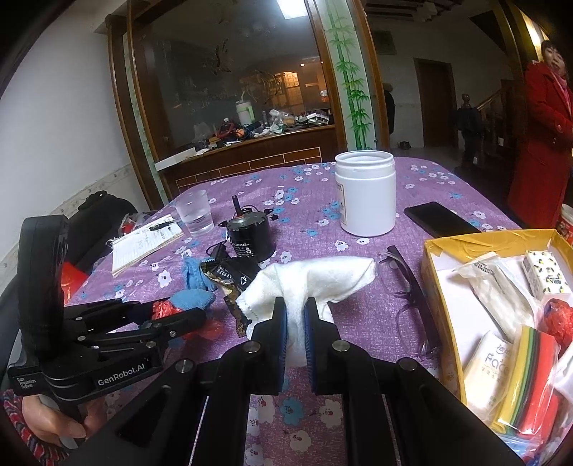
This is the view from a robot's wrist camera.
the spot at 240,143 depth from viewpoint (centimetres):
108.9
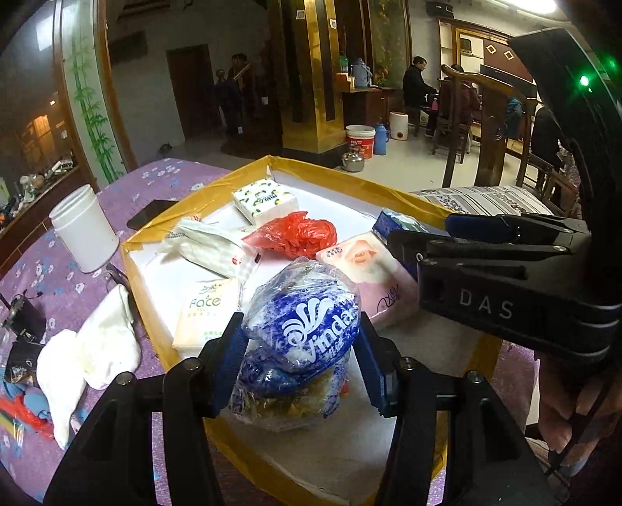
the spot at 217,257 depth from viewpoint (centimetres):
20.7
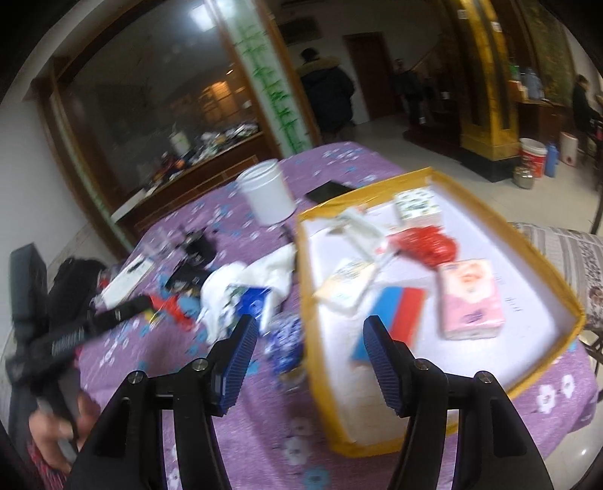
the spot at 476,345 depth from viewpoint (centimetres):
14.5
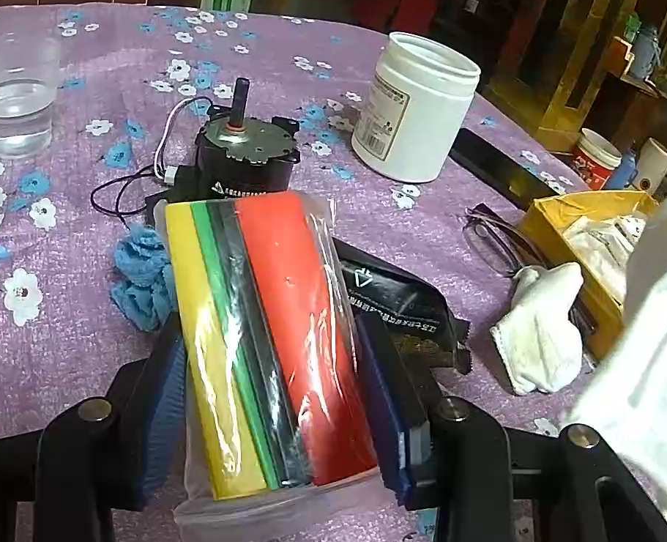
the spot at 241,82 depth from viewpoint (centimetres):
21.7
